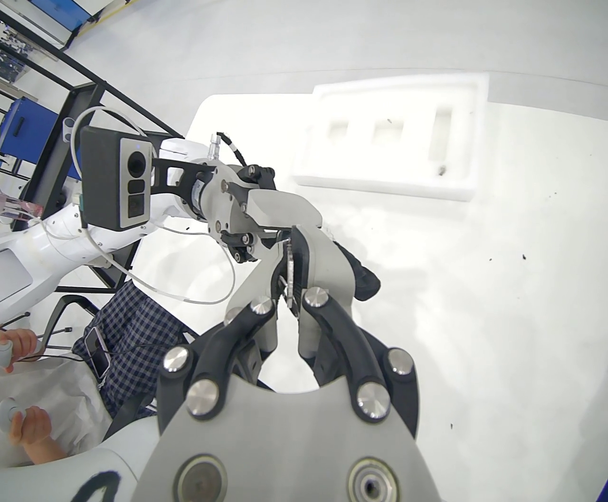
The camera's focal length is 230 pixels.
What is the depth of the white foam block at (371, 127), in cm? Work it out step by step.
Physical size ~ 29.8 cm
Edge pixels: (310, 121), (482, 138)
Apparent size = sqrt((482 - 310)**2 + (138 - 121)**2) = 173 px
Distance from the camera = focal length * physical size / apparent size = 230 * 29.8 / 173 = 39.6 cm
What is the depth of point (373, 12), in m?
1.22
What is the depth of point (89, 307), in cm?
79.0
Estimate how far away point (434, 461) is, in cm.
29.2
